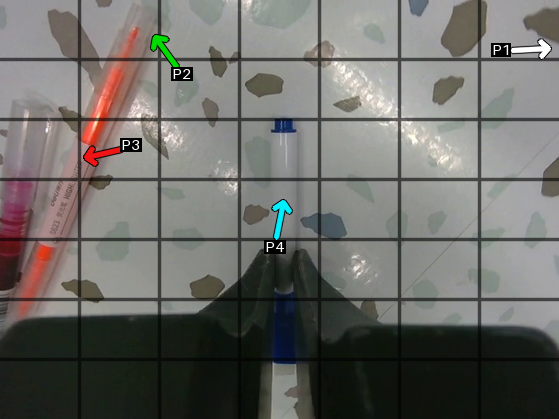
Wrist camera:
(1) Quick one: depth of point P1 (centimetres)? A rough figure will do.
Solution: Approximately 12 cm.
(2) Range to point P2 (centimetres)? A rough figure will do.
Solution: Approximately 13 cm.
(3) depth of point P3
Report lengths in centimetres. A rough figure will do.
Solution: Approximately 14 cm.
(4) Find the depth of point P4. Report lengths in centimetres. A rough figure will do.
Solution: 14 cm.
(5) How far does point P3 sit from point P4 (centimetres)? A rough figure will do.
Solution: The distance is about 8 cm.
